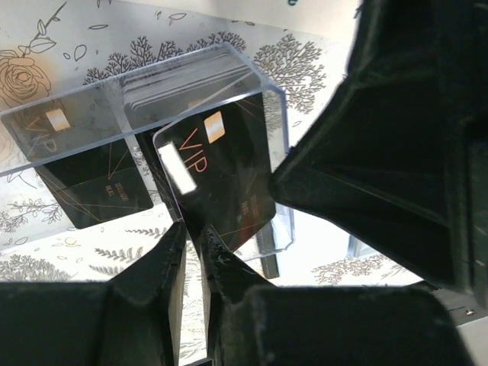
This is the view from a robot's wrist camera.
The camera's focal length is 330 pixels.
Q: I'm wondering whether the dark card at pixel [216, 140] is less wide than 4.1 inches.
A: Yes
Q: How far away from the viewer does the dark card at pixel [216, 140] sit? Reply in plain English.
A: In camera coordinates, the dark card at pixel [216, 140] has a depth of 13.5 centimeters.
